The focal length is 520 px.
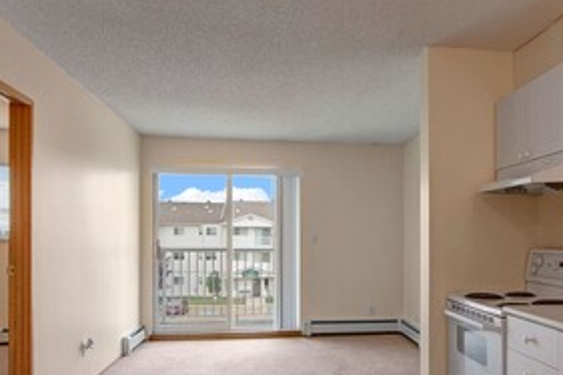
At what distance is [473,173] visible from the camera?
3.24m

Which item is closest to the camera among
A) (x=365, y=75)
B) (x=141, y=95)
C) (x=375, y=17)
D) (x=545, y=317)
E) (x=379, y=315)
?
(x=545, y=317)

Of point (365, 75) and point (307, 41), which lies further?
point (365, 75)

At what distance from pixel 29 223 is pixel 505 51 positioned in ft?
10.7

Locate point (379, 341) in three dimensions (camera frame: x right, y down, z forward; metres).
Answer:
(1.21, 1.87, 6.01)

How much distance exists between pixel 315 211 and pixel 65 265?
10.6 feet

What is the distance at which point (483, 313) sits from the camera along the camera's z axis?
2.57 metres

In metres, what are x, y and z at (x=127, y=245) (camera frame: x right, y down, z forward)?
(-1.62, 0.67, 6.00)

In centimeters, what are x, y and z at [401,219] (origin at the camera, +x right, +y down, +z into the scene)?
(162, 44, 666)

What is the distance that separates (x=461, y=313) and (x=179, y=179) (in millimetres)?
4672

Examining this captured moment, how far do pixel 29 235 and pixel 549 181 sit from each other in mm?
3126

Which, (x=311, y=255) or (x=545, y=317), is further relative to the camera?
(x=311, y=255)

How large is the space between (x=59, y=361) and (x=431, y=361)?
8.77ft

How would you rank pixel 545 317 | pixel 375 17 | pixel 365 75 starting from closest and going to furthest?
1. pixel 545 317
2. pixel 375 17
3. pixel 365 75

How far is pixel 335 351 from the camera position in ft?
18.3

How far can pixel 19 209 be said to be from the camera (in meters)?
3.57

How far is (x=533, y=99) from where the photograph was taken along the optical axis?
2845 millimetres

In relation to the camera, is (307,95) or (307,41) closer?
(307,41)

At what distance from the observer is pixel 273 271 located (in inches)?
272

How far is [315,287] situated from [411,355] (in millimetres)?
1671

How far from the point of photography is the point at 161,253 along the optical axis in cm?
681

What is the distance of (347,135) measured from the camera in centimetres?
621

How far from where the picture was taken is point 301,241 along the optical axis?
6571 millimetres
